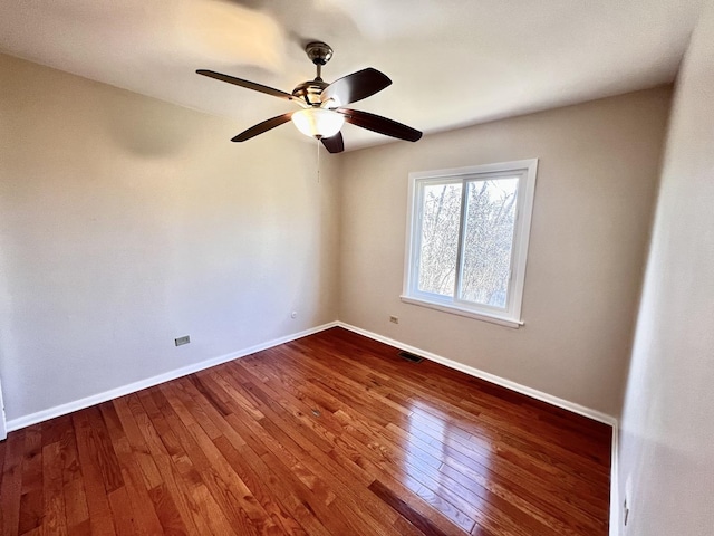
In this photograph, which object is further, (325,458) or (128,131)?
(128,131)

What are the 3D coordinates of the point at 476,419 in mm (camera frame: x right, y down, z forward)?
(922, 1162, 2215)

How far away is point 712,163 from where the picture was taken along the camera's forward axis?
0.78 meters

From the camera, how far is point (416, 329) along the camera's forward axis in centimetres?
329

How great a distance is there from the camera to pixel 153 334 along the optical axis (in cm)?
254

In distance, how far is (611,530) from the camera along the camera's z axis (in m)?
1.39

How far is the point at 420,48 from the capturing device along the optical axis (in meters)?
1.57

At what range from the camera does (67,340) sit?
2.14m

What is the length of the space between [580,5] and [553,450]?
245cm

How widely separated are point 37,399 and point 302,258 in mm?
2485

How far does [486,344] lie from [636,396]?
1.29 meters

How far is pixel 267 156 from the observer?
10.2 ft

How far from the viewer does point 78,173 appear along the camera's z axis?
81.8 inches

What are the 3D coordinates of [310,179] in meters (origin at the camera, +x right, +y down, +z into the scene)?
(-0.57, -1.10, 3.56)

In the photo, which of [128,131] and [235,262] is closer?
[128,131]

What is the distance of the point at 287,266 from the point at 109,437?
2092 millimetres

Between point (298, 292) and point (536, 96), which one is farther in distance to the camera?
point (298, 292)

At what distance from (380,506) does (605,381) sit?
1911mm

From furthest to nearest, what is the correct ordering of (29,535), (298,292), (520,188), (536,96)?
1. (298,292)
2. (520,188)
3. (536,96)
4. (29,535)

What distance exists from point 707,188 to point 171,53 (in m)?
2.49

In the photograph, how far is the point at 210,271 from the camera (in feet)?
9.29

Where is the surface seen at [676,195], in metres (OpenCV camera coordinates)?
(1.34, -0.30, 1.21)

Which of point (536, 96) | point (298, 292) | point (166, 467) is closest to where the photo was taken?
point (166, 467)
